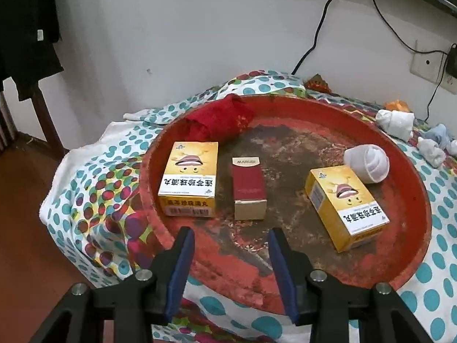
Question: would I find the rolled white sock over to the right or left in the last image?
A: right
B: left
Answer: A

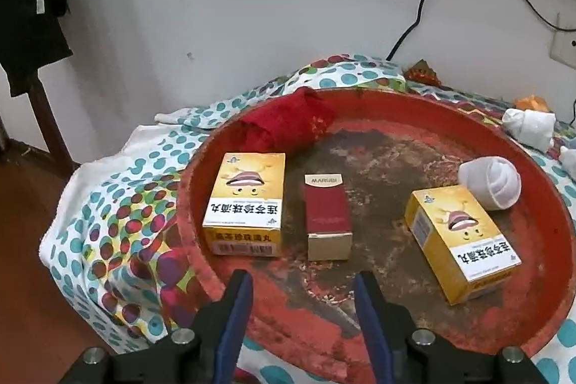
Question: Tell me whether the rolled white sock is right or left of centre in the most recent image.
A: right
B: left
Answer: A

